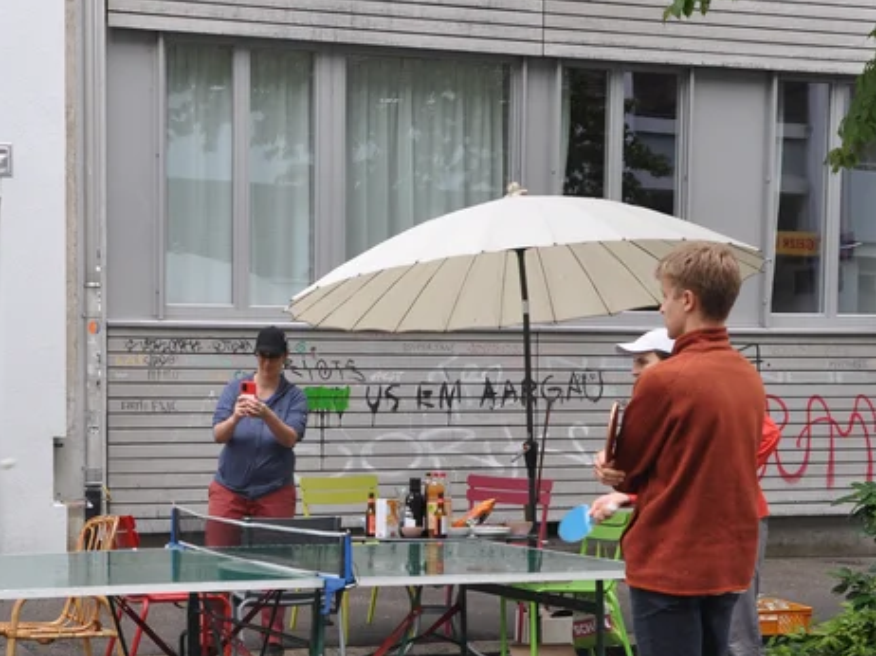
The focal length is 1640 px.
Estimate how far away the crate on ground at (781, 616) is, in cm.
966.4
